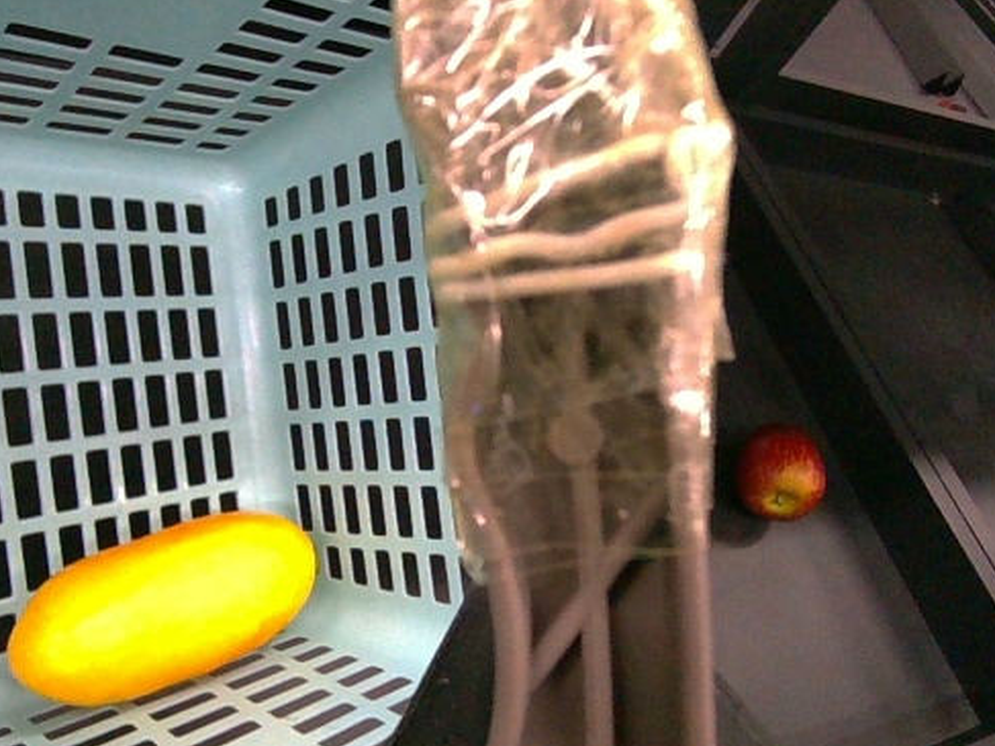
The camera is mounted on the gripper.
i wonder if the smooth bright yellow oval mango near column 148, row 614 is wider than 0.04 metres Yes
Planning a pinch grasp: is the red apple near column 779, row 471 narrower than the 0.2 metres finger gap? Yes
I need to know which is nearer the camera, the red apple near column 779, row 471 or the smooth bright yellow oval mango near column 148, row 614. The smooth bright yellow oval mango
